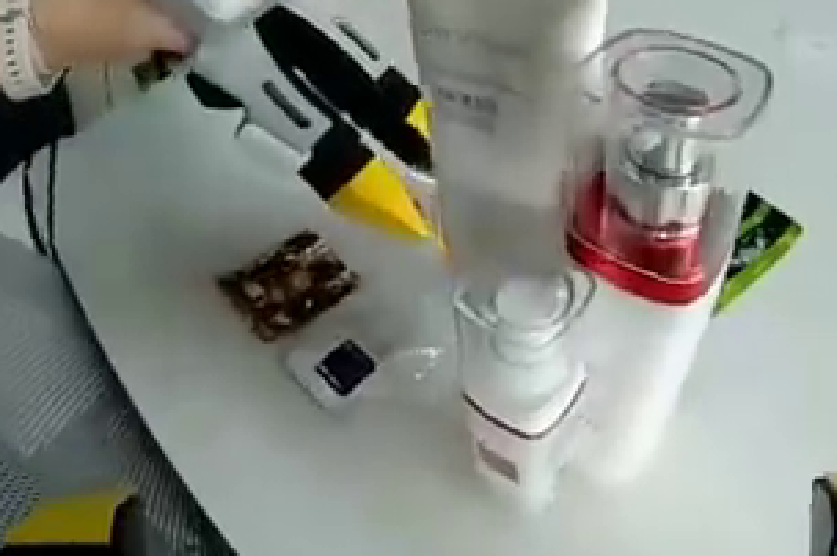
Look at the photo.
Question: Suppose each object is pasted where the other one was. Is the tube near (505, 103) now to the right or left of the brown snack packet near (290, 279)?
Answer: left

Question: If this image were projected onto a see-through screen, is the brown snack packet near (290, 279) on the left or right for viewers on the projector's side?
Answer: left

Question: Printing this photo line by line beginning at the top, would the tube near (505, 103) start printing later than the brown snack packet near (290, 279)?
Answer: no

